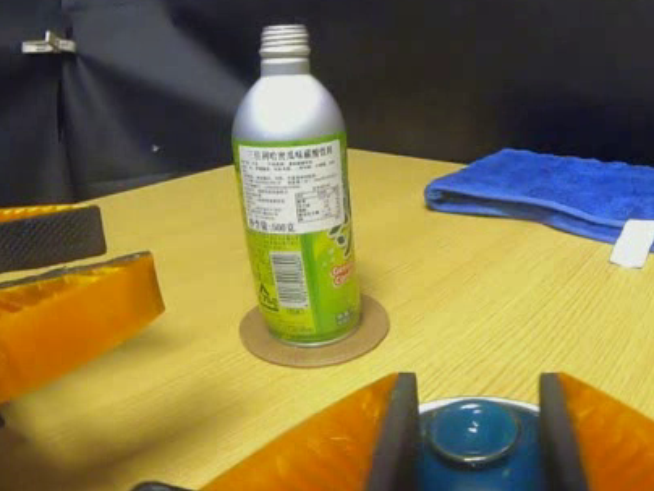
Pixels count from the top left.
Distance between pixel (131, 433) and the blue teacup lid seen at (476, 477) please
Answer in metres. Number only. 0.191
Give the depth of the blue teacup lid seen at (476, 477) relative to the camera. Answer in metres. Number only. 0.120
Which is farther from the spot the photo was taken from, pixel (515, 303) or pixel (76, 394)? pixel (515, 303)
